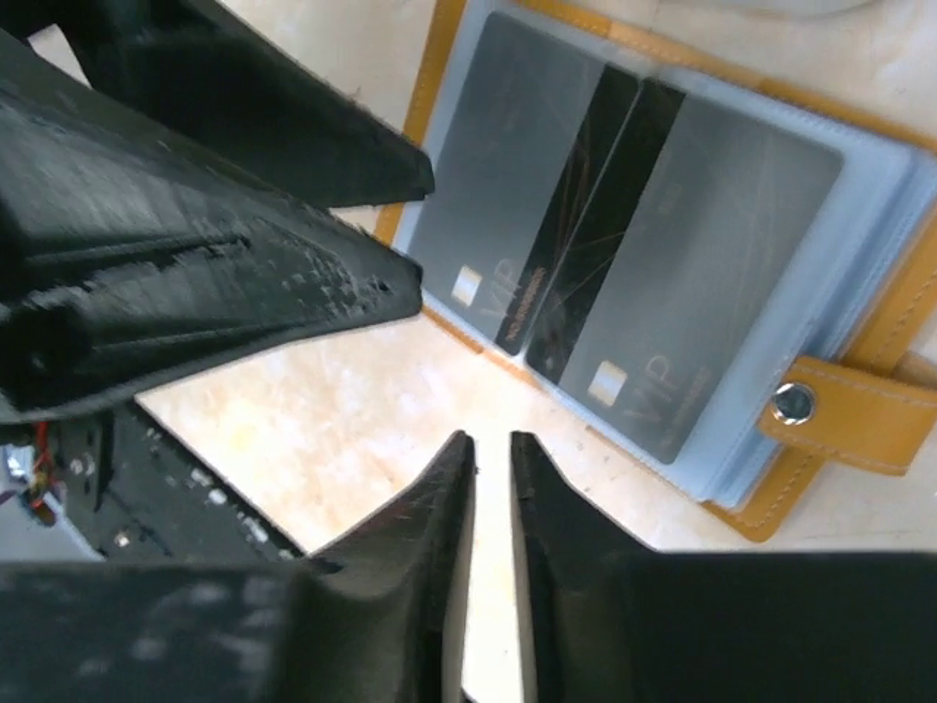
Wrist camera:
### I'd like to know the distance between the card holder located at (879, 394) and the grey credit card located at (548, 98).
About 0.11 meters.

